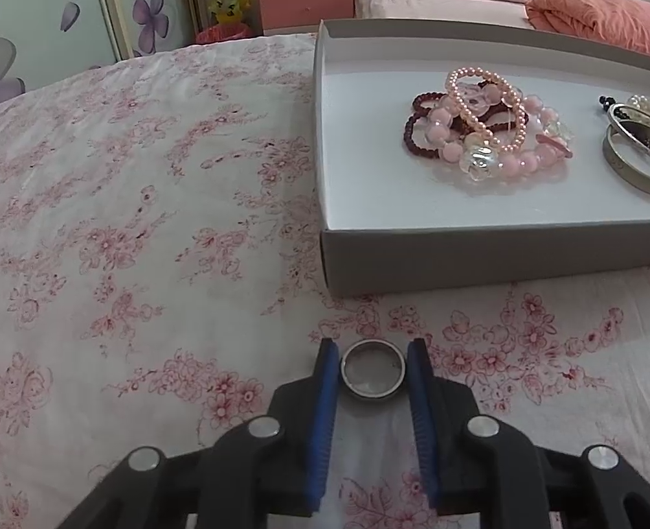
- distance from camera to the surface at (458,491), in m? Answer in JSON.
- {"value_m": 0.061}
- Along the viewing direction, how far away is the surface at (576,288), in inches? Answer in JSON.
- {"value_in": 5.4}
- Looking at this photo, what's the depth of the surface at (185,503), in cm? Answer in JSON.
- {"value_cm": 6.6}
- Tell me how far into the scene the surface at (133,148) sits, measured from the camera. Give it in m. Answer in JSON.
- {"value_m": 0.223}
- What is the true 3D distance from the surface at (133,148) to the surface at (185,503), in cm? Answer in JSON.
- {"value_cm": 21.8}
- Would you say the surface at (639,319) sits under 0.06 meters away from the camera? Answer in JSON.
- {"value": false}
